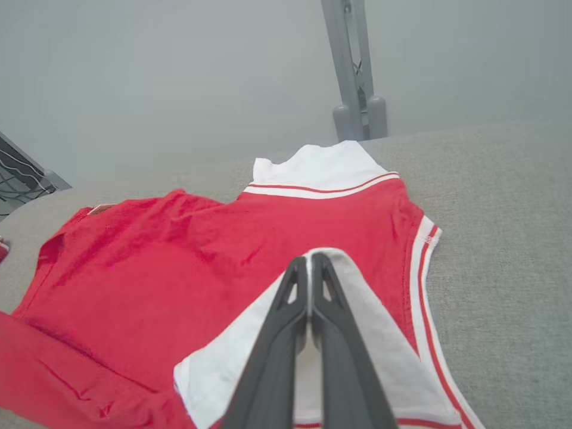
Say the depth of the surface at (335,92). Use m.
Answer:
0.625 m
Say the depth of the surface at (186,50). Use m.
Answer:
0.618 m
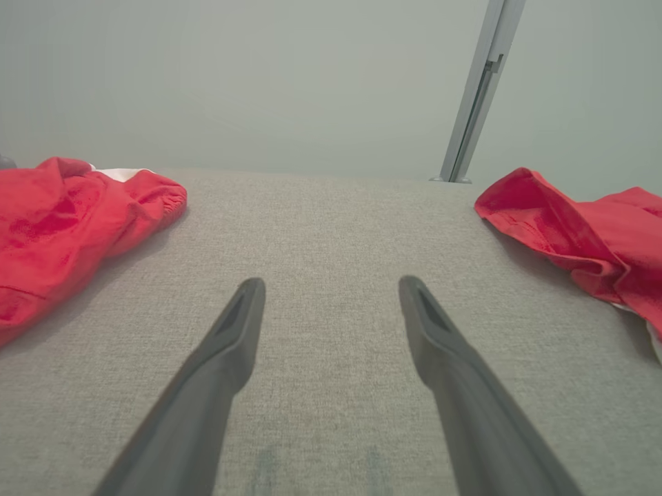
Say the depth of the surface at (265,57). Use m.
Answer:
0.628 m
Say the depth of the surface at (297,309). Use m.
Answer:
0.212 m
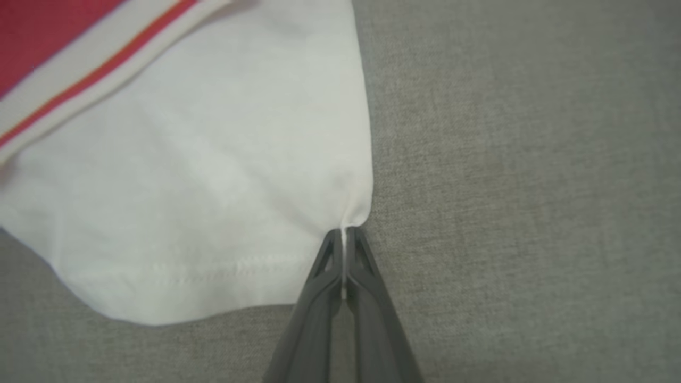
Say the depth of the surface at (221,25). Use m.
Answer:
0.102 m
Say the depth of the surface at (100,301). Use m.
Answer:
0.099 m
